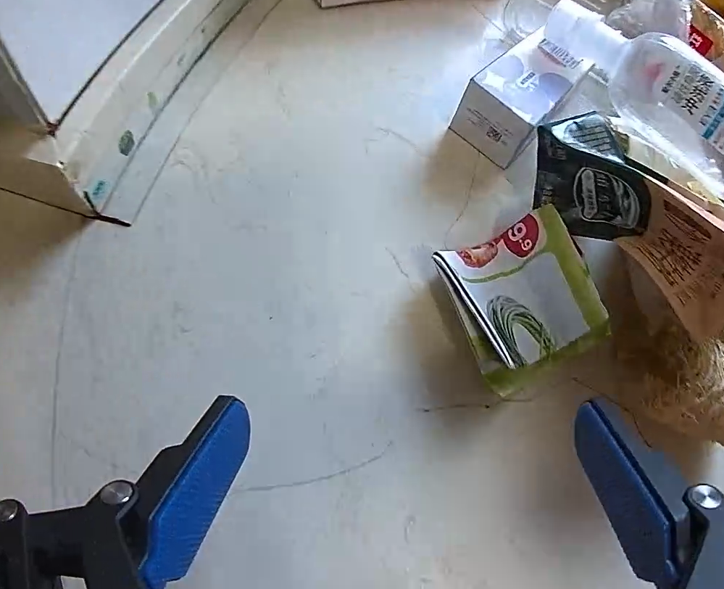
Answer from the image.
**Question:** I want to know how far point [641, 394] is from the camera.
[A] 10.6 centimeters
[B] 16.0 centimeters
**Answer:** B

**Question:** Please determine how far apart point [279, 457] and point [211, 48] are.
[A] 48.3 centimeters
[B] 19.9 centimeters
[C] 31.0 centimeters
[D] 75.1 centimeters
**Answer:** B

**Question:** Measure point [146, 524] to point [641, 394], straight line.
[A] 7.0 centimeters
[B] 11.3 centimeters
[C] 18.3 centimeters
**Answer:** C

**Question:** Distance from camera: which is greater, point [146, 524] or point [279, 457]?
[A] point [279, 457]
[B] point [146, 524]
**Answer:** A

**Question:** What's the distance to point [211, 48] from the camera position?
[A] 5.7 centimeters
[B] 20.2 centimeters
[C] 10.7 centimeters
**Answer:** B

